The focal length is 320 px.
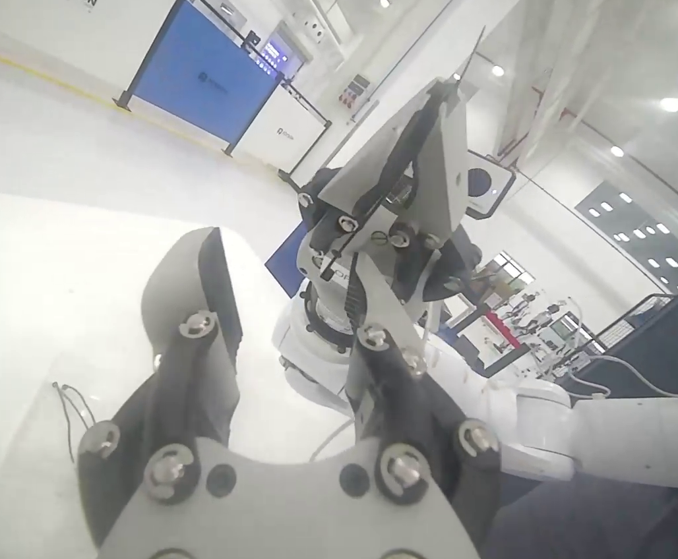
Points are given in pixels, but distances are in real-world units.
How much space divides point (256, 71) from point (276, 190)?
62.61 inches

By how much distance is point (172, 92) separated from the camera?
9.532 ft

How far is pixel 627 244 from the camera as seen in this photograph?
246.10 inches

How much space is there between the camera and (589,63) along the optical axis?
5.58m

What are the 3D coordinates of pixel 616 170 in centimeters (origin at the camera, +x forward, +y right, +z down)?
(632.5, 530.8, -207.5)

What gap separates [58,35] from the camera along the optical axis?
193.3 centimetres

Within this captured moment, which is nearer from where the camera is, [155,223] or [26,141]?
[155,223]

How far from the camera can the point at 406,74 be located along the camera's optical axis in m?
4.46

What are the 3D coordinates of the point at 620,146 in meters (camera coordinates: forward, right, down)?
(6.183, 5.304, -2.490)

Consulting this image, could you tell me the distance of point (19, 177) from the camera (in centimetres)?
126.8

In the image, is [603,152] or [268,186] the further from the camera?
[603,152]

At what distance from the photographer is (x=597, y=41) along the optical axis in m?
5.14

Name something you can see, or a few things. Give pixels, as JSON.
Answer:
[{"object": "zip tie", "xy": [472, 55]}]

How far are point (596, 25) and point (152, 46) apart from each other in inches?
261.59

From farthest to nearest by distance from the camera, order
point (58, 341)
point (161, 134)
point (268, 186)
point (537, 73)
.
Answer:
point (537, 73) → point (268, 186) → point (161, 134) → point (58, 341)

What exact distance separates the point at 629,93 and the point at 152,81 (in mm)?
7022

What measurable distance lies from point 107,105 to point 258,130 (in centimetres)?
195.7

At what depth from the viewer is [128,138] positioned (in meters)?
2.35
